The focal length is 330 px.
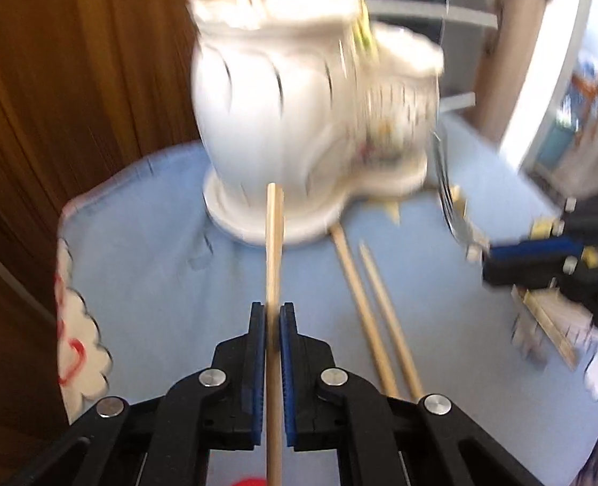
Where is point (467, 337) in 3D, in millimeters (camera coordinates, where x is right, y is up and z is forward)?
(109, -61, 186)

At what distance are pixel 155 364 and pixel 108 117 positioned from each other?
0.997 ft

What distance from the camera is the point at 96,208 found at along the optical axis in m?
0.218

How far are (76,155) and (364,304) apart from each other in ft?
1.201

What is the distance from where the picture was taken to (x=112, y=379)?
0.502 ft

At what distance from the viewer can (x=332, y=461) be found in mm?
139

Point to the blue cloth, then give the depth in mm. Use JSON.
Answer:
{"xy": [166, 291], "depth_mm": 188}

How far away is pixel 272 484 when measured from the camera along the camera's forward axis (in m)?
0.092

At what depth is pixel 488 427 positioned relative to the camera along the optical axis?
0.149m

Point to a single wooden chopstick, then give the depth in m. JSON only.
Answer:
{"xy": [274, 238], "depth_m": 0.136}

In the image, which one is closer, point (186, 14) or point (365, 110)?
point (365, 110)

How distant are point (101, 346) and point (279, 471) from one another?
0.132m

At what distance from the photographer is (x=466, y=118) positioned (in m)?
0.791

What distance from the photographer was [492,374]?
0.170m

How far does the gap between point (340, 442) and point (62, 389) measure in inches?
6.82

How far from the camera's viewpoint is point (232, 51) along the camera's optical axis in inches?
4.72

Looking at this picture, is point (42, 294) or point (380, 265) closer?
point (380, 265)

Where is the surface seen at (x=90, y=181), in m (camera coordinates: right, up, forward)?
(-0.270, 0.080, 0.361)

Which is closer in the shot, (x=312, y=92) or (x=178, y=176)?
(x=312, y=92)
